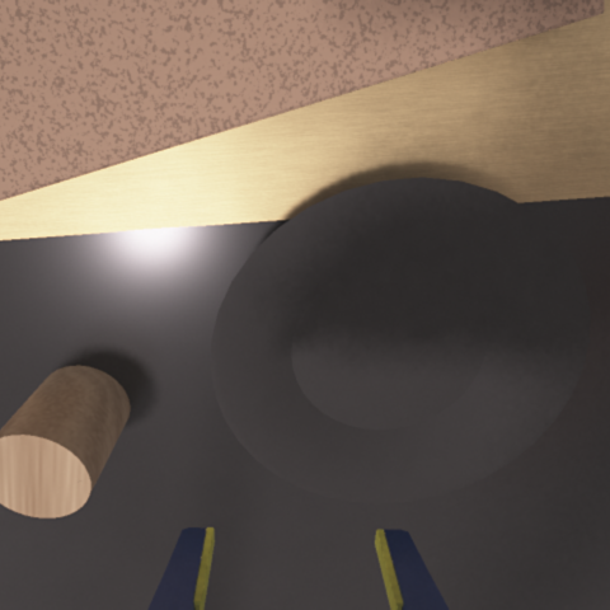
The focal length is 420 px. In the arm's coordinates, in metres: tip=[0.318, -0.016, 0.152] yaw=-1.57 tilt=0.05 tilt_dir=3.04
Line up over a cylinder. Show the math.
Cylinder: at (56, 444)
Spot straight below the gripper: (289, 375)
Offset right in the picture ≈ -0.083 m
Offset up in the picture ≈ -0.003 m
Picture right, in the arm's axes = (cos(yaw), sin(yaw)) = (cos(-1.57), sin(-1.57)) = (0.001, -1.000)
Picture up, in the arm's axes = (-sin(yaw), cos(yaw)) = (1.000, 0.001)
Move = offset right · picture right + offset up · picture up = -0.083 · (0.001, -1.000) + (-0.003) · (1.000, 0.001) = (-0.003, 0.083) m
Goal = tip + move = (0.318, -0.016) + (-0.003, 0.083) = (0.315, 0.067) m
Length of the move = √((-0.003)² + 0.083²) = 0.083 m
Lined up before moving (within 0.02 m)? 0.083 ≥ 0.02, so no
